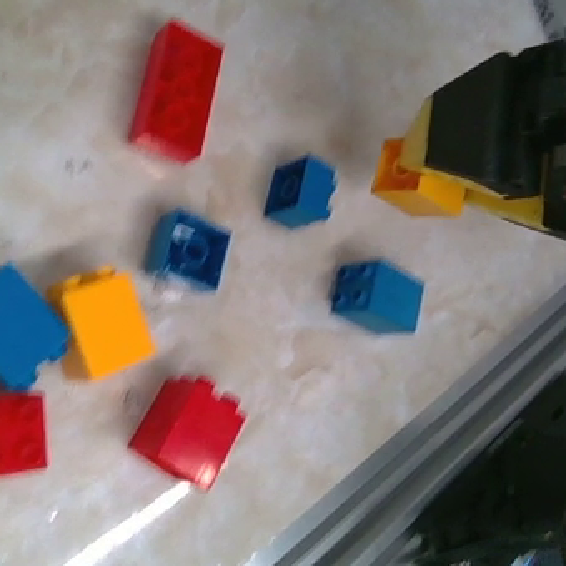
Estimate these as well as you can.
Left/right direction to push the small red brick at (187, 430) to the yellow brick at (102, 323): left.
If the robot picked up the blue brick at (7, 323), it would carry it to the small red brick at (187, 430) by moving it to the right in the frame.
The small red brick at (187, 430) is the target; the vertical direction the blue brick at (7, 323) needs to travel in the image is down.
Toward the small red brick at (187, 430), the yellow brick at (102, 323) must move in the image in this vertical direction: down.
